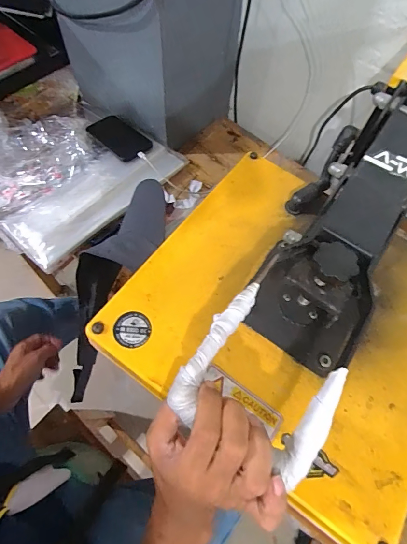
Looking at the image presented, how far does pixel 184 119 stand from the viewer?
805 mm

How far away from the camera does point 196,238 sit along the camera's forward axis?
0.486 m

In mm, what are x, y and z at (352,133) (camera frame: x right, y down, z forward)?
(254, -238, 594)

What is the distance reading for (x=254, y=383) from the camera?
1.347ft

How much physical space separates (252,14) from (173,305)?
58.8 cm

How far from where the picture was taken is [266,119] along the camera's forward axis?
2.759 ft

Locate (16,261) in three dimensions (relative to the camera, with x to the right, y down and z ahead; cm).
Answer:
(-74.3, -4.8, 142.1)

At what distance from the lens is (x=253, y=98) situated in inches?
31.97

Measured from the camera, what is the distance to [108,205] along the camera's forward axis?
0.683m

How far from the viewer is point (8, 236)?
0.650 metres

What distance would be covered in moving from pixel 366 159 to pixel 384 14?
29.1cm

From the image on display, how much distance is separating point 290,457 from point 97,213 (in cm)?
53.7

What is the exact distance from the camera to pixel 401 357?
1.471 feet

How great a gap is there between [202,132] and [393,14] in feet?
1.456

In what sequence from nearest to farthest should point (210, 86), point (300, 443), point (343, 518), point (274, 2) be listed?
point (300, 443), point (343, 518), point (274, 2), point (210, 86)

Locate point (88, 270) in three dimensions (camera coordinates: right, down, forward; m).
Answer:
(-0.216, -0.005, 0.672)

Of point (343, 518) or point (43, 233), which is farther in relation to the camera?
point (43, 233)

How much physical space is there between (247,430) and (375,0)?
0.643 metres

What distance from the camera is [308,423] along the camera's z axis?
30.5 cm

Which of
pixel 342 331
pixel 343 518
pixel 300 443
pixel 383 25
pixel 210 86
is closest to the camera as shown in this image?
pixel 300 443

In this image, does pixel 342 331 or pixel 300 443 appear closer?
pixel 300 443

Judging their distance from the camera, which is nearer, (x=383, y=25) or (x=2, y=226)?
(x=383, y=25)

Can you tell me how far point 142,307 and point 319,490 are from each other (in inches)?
10.47
